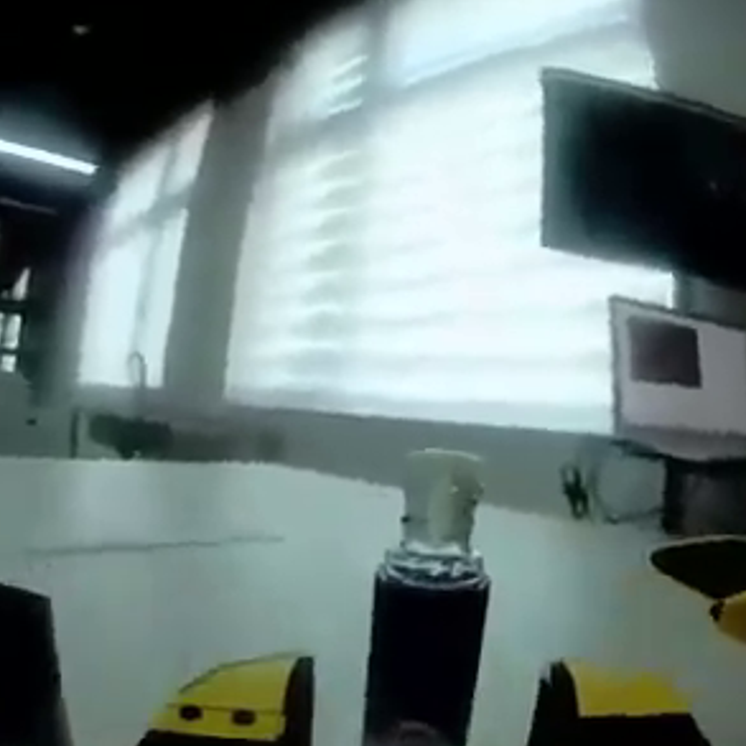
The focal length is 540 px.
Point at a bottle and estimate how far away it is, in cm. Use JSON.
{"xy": [429, 612], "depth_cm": 12.4}
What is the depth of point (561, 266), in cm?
124.7
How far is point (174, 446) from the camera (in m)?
2.385
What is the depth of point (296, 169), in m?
1.904
